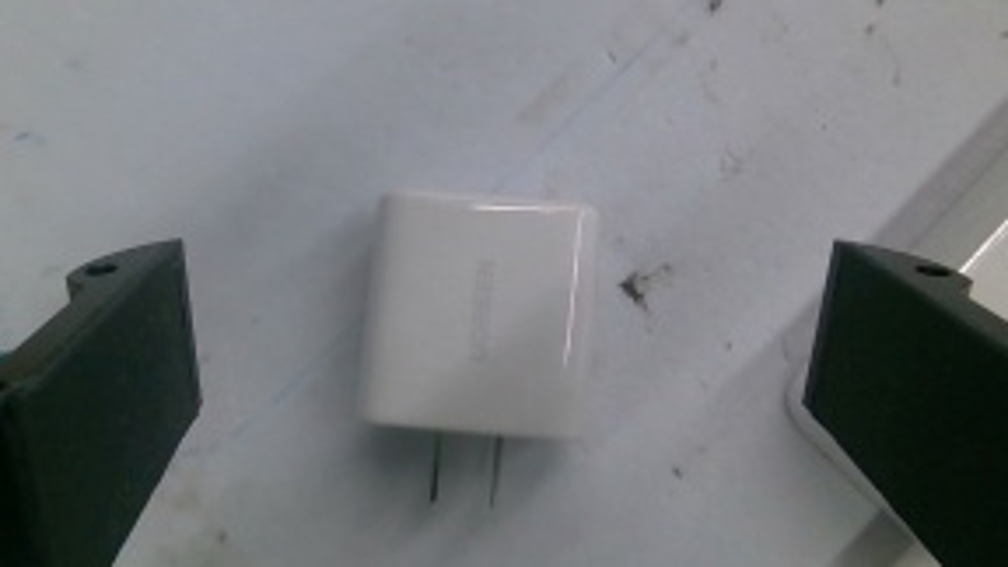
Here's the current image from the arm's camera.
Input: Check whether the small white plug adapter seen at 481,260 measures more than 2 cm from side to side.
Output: yes
